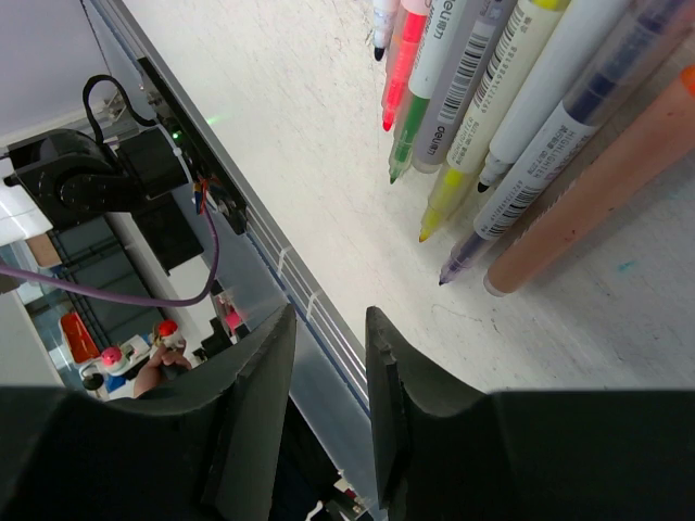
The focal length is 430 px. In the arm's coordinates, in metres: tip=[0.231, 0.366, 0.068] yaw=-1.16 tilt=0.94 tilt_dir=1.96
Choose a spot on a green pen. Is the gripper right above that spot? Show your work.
Green pen: pixel (424, 80)
Spot straight below the gripper: (438, 249)
Error right in the picture ~ -0.009 m
Error up in the picture ~ 0.068 m
Picture right, in the arm's axes = (cos(yaw), sin(yaw)) = (cos(-1.16), sin(-1.16)) = (0.399, -0.917)
Picture up, in the arm's axes = (-sin(yaw), cos(yaw)) = (0.917, 0.399)
Move = error right * picture right + error up * picture up = -0.009 * (0.399, -0.917) + 0.068 * (0.917, 0.399) = (0.059, 0.035) m
Goal = tip + move = (0.231, 0.366) + (0.059, 0.035) = (0.290, 0.401) m
Length of the move = sqrt(0.059**2 + 0.035**2) = 0.069 m
Lined up (within 0.02 m)? 0.069 >= 0.02, so no
